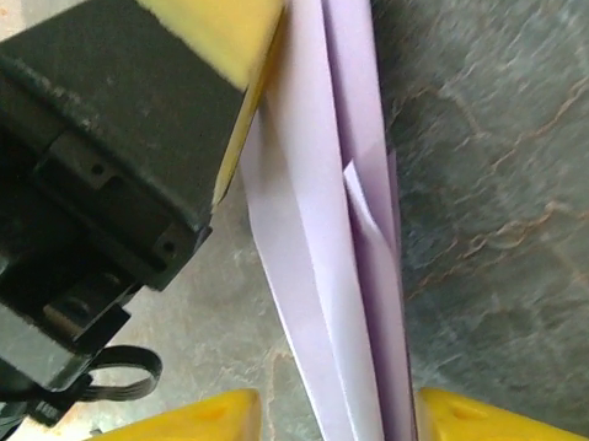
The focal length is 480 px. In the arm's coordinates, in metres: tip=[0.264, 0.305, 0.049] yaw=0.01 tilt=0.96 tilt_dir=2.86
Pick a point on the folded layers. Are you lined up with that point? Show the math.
Folded layers: pixel (332, 222)
Spot straight below the gripper: (393, 388)
Gap right in the picture ≈ -0.030 m
Gap up in the picture ≈ 0.030 m
Picture right, in the arm's axes = (cos(yaw), sin(yaw)) = (cos(0.01), sin(0.01)) = (1.000, 0.010)
Picture up, in the arm's axes = (-sin(yaw), cos(yaw)) = (-0.010, 1.000)
Move = gap right * picture right + gap up * picture up = -0.030 * (1.000, 0.010) + 0.030 * (-0.010, 1.000) = (-0.030, 0.030) m
Goal = tip + move = (0.264, 0.305) + (-0.030, 0.030) = (0.234, 0.335) m
Distance to move = sqrt((-0.030)^2 + 0.030^2) = 0.042 m
Lined up (within 0.02 m)? 0.042 >= 0.02, so no
